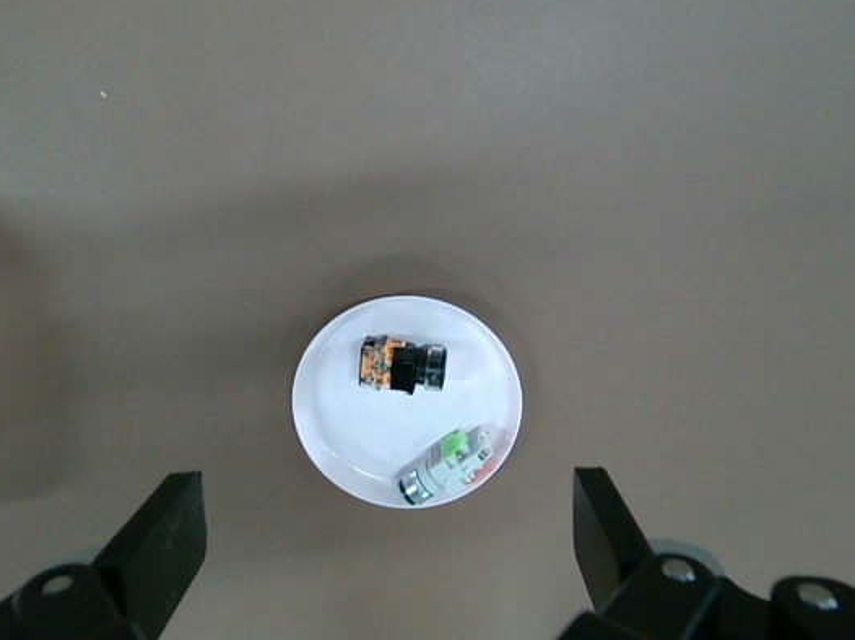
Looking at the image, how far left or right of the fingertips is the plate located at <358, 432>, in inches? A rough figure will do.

left 2 inches

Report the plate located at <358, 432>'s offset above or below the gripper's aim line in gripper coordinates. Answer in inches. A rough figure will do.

down 5 inches

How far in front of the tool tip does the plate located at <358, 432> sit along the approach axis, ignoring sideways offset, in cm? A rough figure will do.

35 centimetres

